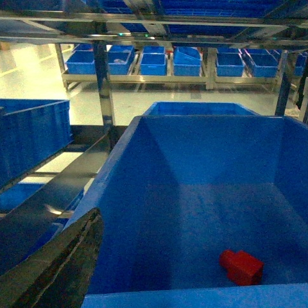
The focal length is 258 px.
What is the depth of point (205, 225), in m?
0.480
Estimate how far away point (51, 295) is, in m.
0.070
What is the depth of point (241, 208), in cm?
53.2
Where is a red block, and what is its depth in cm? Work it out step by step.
Position in the image: (240, 266)
Opposite edges: (219, 255), (260, 279)
Apparent size = sqrt((260 - 219)^2 + (279 - 255)^2) = 48 px
Physical size: about 6.3 cm
Distance from the camera = focal length * physical size / apparent size = 258 * 6.3 / 48 = 33.9 cm
